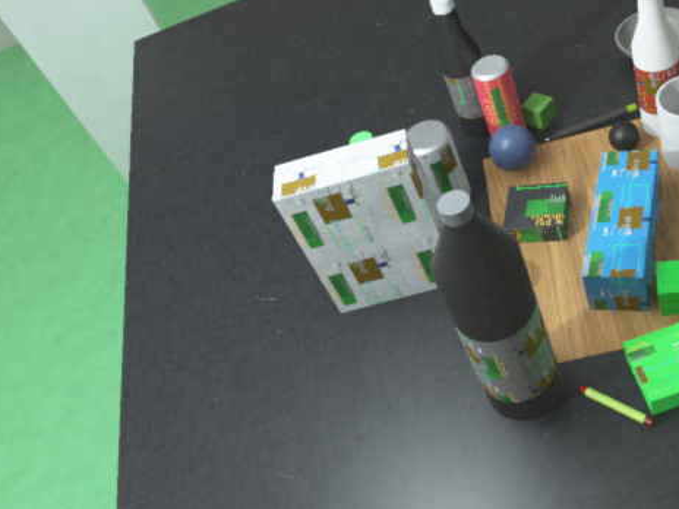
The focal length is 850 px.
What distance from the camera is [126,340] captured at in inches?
49.28

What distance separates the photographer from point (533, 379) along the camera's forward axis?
2.880 feet

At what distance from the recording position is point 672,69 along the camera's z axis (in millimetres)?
1044

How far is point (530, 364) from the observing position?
860 millimetres

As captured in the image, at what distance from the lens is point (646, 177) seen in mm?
1002

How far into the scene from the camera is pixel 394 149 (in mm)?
964

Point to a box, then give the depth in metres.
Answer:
(537, 212), 1.079 metres

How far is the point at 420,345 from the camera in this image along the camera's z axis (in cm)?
105.1

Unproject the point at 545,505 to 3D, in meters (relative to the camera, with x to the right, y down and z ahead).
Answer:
(0.212, 0.258, 0.861)

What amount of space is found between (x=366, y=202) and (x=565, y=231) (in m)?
0.27

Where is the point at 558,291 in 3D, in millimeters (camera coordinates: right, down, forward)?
(270, 46, 1024)

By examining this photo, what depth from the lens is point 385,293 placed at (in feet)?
3.63
